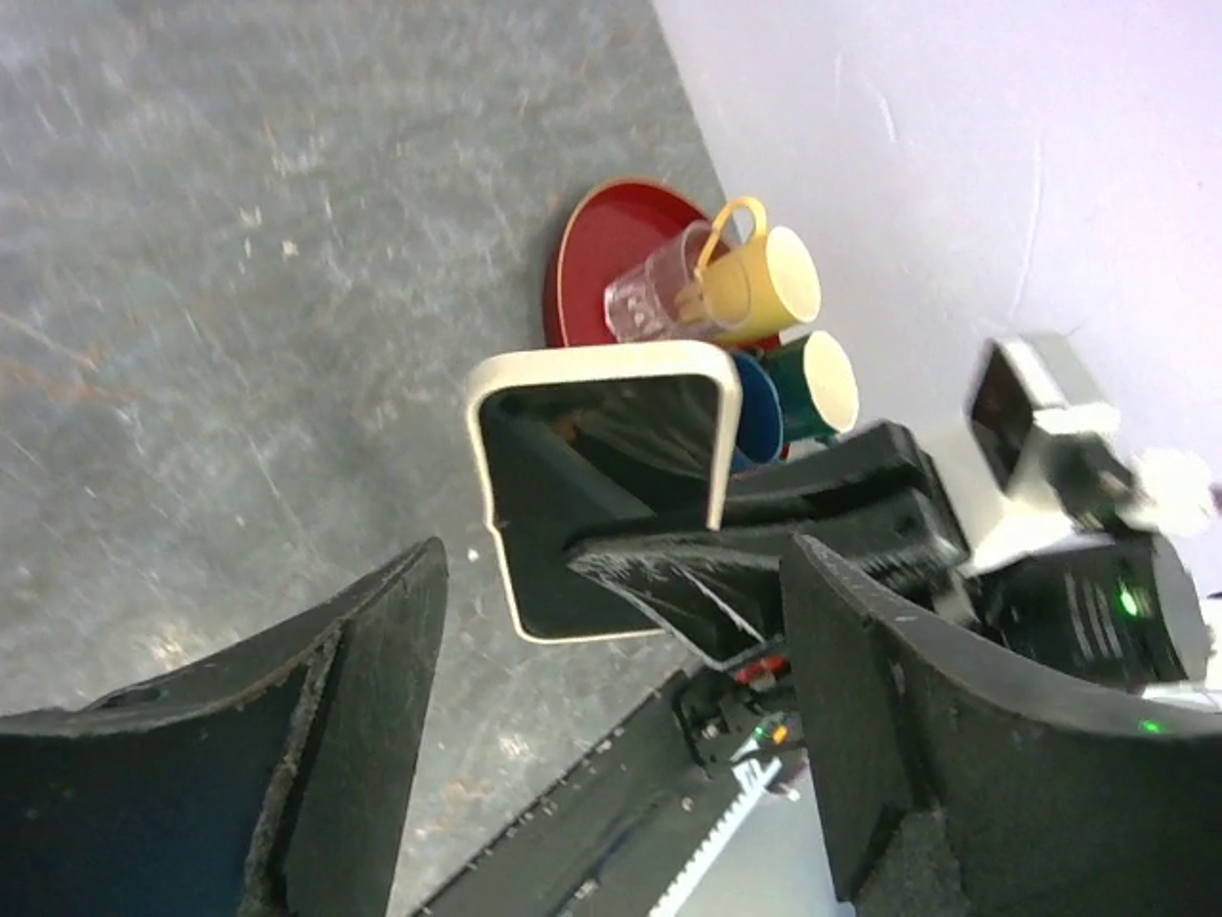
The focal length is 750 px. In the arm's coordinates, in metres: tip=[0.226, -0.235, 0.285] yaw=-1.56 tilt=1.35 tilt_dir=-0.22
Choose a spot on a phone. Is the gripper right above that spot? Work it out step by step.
Phone: pixel (602, 480)
Going straight down, the gripper lands at: (186, 666)
Offset right in the picture ≈ 0.046 m
Offset up in the picture ≈ 0.043 m
Picture right, in the arm's axes = (cos(yaw), sin(yaw)) = (cos(-1.56), sin(-1.56)) = (0.011, -1.000)
Picture up, in the arm's axes = (-sin(yaw), cos(yaw)) = (1.000, 0.011)
Move = offset right × picture right + offset up × picture up = 0.046 × (0.011, -1.000) + 0.043 × (1.000, 0.011) = (0.044, -0.046) m
Goal = tip + move = (0.226, -0.235) + (0.044, -0.046) = (0.270, -0.281) m
Distance to move = √(0.044² + (-0.046)²) = 0.064 m
Lined up (within 0.02 m)? 0.064 ≥ 0.02, so no
